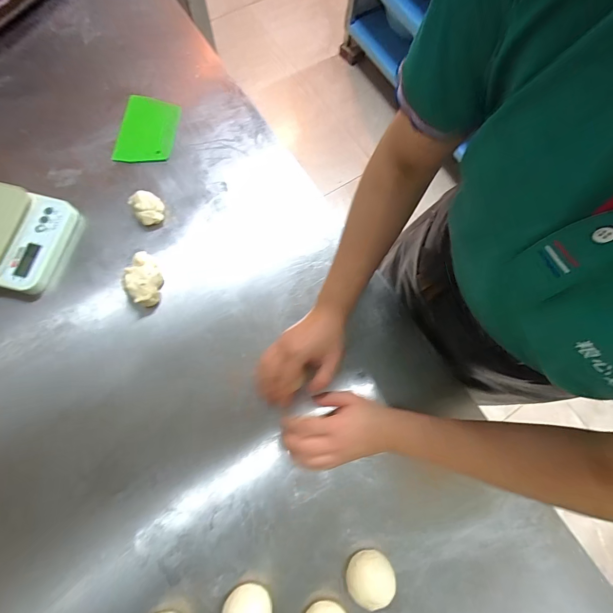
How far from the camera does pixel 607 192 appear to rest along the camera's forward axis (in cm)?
17.0

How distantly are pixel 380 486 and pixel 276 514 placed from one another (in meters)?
0.141

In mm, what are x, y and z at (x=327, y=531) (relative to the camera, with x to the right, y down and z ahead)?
(27, 289, 419)

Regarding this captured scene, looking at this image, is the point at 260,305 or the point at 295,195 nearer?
the point at 260,305

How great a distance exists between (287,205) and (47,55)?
108.0 cm

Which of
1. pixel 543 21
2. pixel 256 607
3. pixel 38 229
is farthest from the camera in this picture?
pixel 38 229

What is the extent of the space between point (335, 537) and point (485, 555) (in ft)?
0.662

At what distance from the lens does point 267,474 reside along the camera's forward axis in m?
0.439

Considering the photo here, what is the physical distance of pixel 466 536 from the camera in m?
0.427

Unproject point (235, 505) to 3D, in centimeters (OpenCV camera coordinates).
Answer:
(-9.3, 26.0, 42.7)

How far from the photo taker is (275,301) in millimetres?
496

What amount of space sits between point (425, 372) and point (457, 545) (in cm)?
22.3

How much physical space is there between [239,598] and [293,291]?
15.32 inches

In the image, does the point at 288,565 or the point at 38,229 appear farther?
the point at 38,229

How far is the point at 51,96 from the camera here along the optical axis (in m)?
0.597

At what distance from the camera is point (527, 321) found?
0.755ft

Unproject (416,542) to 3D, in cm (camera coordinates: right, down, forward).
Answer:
(14.1, 30.1, 41.9)

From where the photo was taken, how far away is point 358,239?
402mm

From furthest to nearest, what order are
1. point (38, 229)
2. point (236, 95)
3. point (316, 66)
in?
1. point (316, 66)
2. point (236, 95)
3. point (38, 229)

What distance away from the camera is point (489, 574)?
1.422ft

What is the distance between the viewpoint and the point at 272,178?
1488 mm

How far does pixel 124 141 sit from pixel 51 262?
0.759 ft

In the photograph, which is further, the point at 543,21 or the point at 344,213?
the point at 344,213
